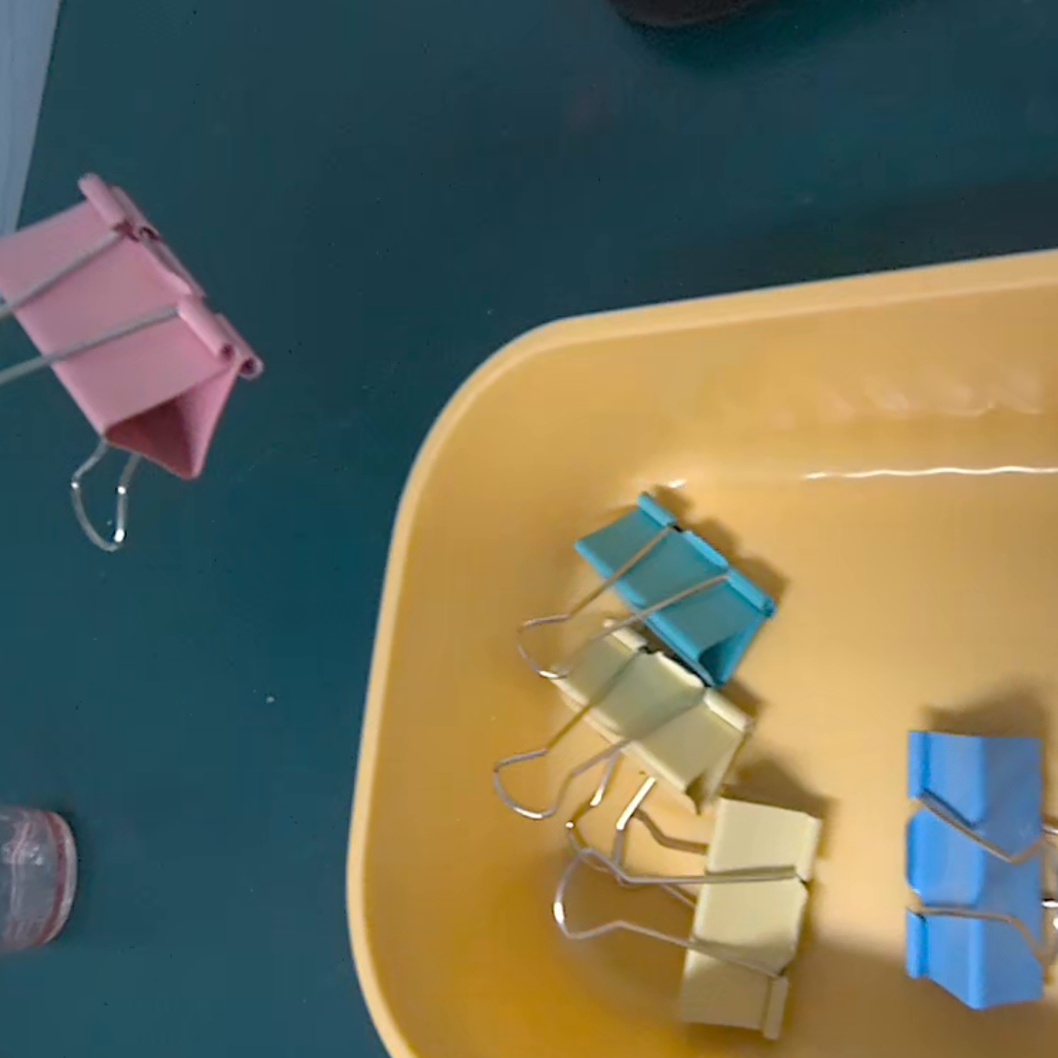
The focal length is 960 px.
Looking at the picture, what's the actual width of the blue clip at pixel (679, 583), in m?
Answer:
0.028 m
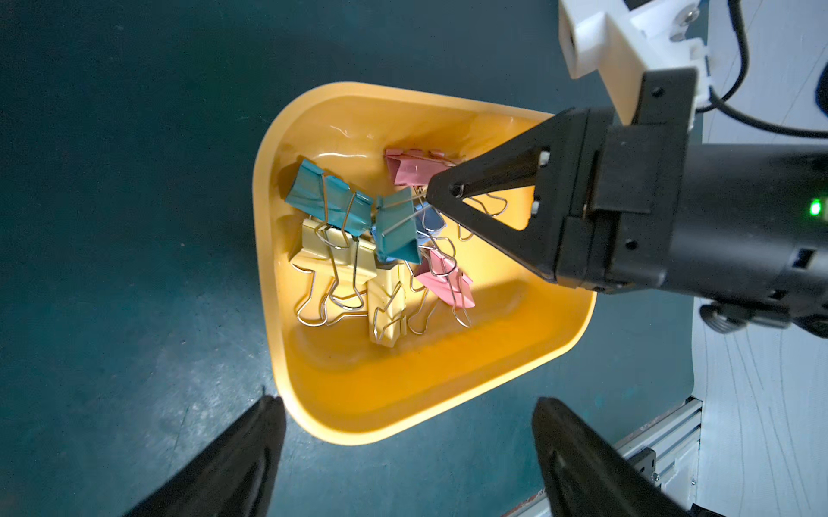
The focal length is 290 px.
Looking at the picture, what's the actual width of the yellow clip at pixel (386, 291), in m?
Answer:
0.026 m
